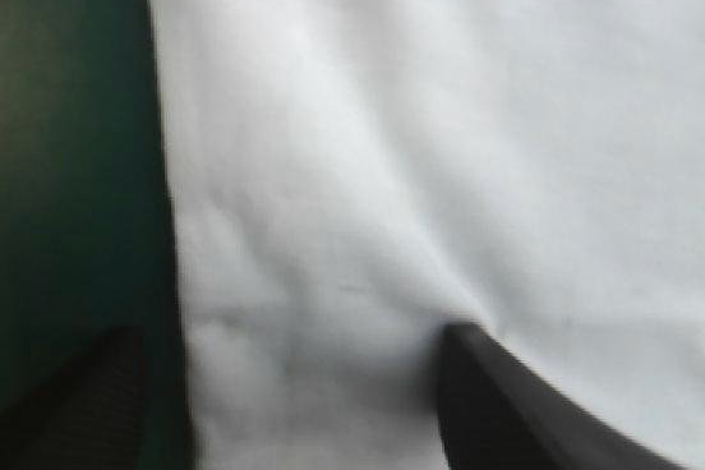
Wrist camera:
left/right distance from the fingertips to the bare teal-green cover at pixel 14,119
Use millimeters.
47 mm left.

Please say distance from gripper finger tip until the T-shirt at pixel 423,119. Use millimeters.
Approximately 52 mm.

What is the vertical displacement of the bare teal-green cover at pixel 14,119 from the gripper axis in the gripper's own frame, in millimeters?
48 mm up.

